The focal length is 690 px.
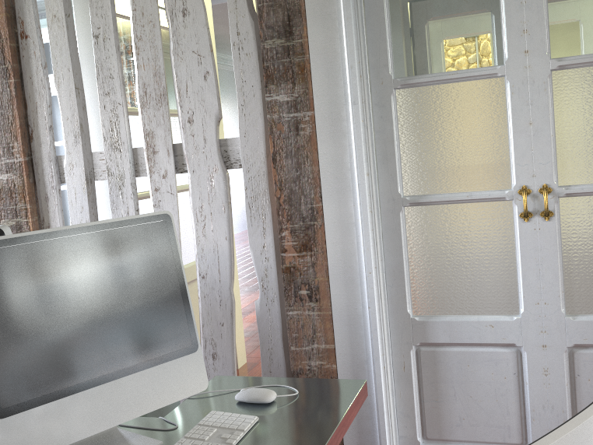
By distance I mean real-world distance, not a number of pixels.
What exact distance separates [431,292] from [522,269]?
32 centimetres

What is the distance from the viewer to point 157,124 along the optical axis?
2.69m

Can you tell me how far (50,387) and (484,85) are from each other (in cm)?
167

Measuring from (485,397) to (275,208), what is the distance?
3.29 ft

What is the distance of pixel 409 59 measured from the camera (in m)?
2.38

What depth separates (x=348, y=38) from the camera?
2.35 m

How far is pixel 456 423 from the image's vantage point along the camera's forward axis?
2.49m

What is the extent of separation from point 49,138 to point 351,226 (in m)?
1.34

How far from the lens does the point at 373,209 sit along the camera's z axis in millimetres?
2422

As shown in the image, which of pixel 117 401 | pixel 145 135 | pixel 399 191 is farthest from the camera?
pixel 145 135

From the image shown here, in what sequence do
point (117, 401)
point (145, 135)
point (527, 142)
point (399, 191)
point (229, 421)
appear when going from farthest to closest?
point (145, 135)
point (399, 191)
point (527, 142)
point (229, 421)
point (117, 401)

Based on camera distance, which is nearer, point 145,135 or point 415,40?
point 415,40

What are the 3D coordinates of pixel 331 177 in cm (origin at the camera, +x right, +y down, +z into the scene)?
(13, -16, 245)

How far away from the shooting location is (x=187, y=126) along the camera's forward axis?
2.65m

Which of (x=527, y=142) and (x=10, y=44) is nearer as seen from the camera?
(x=527, y=142)

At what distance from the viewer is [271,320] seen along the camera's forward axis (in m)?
2.65

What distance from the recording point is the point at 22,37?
9.29 feet

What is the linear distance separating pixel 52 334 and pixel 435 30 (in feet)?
5.35

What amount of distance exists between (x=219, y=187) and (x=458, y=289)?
96 centimetres

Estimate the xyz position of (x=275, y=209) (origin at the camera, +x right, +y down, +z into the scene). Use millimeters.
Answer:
(-78, -49, 2594)

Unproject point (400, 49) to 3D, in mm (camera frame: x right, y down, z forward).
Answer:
(359, -598, 2380)

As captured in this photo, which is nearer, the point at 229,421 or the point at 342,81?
the point at 229,421

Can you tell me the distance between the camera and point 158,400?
4.83ft
